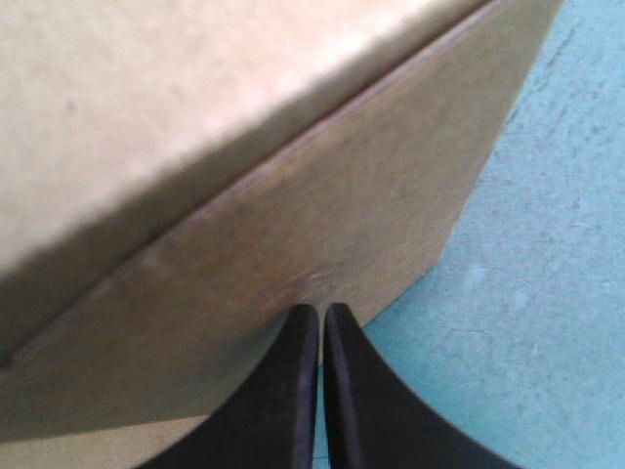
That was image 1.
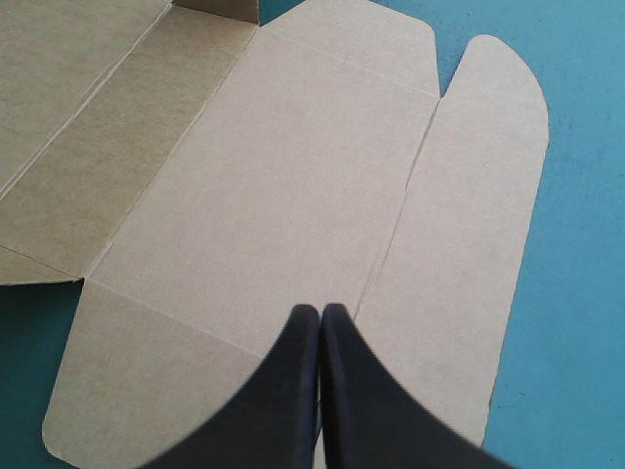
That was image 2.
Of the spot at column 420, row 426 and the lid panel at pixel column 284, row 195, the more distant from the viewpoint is the lid panel at pixel column 284, row 195.
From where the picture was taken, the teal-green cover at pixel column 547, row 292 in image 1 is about 21.7 centimetres away.
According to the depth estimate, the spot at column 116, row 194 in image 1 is 5.4 centimetres from the camera.
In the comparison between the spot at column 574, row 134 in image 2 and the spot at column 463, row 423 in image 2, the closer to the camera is the spot at column 463, row 423 in image 2.
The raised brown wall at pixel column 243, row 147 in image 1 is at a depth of 6.0 centimetres.
